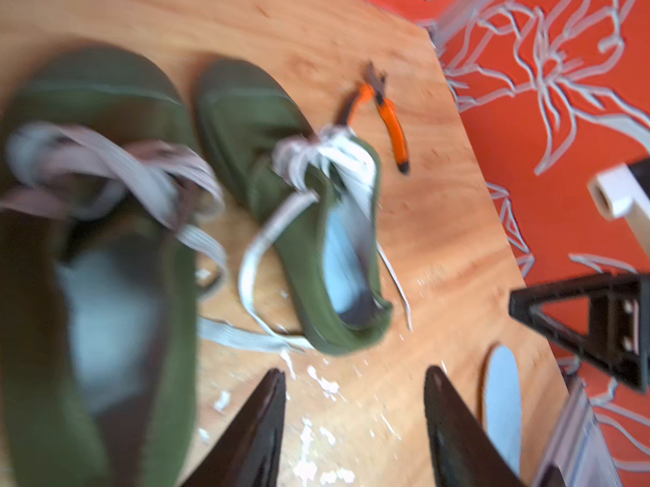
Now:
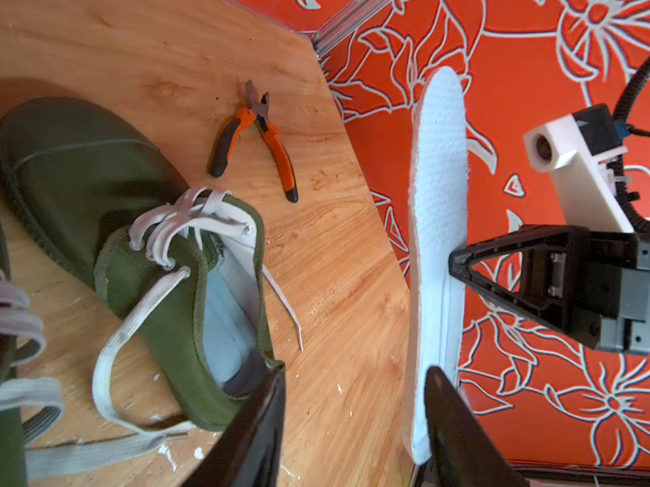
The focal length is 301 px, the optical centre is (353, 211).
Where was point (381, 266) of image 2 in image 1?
[495, 257]
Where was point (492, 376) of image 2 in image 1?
[644, 421]
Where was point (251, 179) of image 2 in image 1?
hidden
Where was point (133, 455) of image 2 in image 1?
[264, 349]
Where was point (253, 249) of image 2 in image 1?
[371, 189]
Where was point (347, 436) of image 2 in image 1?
hidden
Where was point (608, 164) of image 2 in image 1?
moved
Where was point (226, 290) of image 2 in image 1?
[343, 234]
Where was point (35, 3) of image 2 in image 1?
[222, 1]
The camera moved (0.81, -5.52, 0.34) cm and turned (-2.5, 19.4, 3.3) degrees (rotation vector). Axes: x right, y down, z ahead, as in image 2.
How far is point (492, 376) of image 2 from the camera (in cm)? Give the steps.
Same point in image 1: (644, 421)
Lens distortion: small, but non-square pixels can throw off triangulation
Estimated depth ≈ 67.0 cm
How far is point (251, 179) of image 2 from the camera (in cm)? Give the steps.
Same point in image 1: hidden, so can't triangulate
Estimated depth ≈ 37.1 cm
